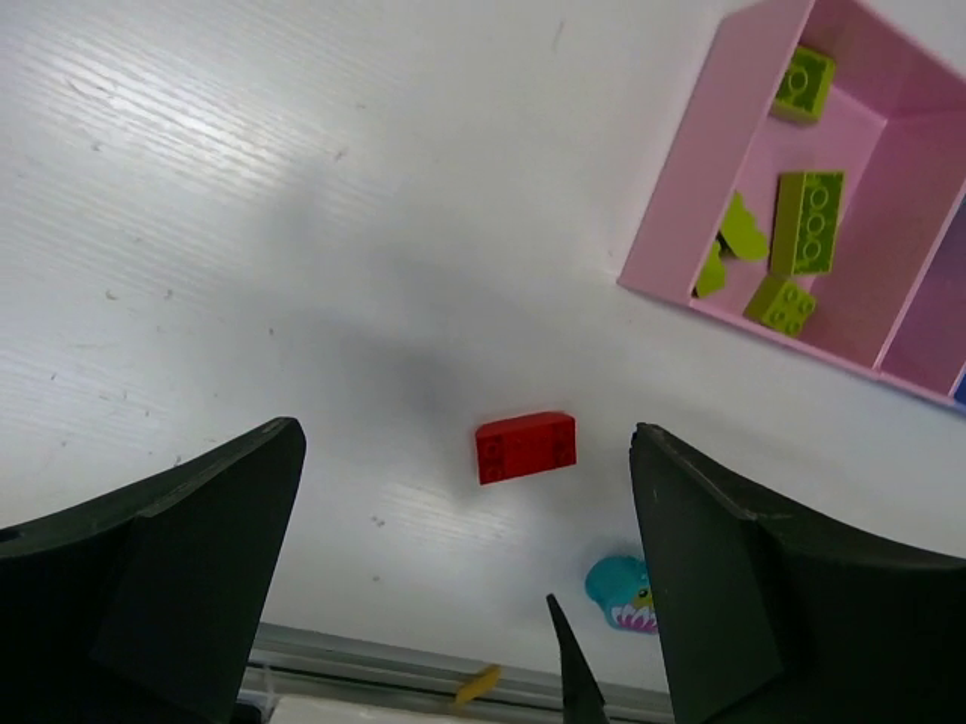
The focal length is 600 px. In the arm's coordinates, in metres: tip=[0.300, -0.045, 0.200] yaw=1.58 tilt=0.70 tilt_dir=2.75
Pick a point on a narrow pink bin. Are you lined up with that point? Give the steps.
Narrow pink bin: pixel (886, 320)
Spot straight below the gripper: (363, 315)
Offset right in the picture ≈ 0.300 m
Offset up in the picture ≈ -0.004 m
Picture right, in the arm's axes = (cos(yaw), sin(yaw)) = (cos(1.58), sin(1.58)) = (-0.009, 1.000)
Picture up, in the arm's axes = (-sin(yaw), cos(yaw)) = (-1.000, -0.009)
Move = offset right * picture right + offset up * picture up = 0.300 * (-0.009, 1.000) + (-0.004) * (-1.000, -0.009) = (0.001, 0.300) m
Target = tip + move = (0.300, -0.045) + (0.001, 0.300) = (0.301, 0.255) m
Length of the move = sqrt(0.001^2 + 0.300^2) = 0.300 m
Lined up (within 0.02 m)? 0.300 >= 0.02, so no
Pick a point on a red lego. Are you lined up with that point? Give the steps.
Red lego: pixel (532, 444)
Spot straight below the gripper: (363, 315)
Offset right in the picture ≈ 0.095 m
Offset up in the picture ≈ -0.079 m
Picture right, in the arm's axes = (cos(yaw), sin(yaw)) = (cos(1.58), sin(1.58)) = (-0.009, 1.000)
Picture up, in the arm's axes = (-sin(yaw), cos(yaw)) = (-1.000, -0.009)
Move = offset right * picture right + offset up * picture up = 0.095 * (-0.009, 1.000) + (-0.079) * (-1.000, -0.009) = (0.078, 0.096) m
Target = tip + move = (0.300, -0.045) + (0.078, 0.096) = (0.378, 0.051) m
Length of the move = sqrt(0.078^2 + 0.096^2) = 0.124 m
Lined up (within 0.02 m)? 0.124 >= 0.02, so no
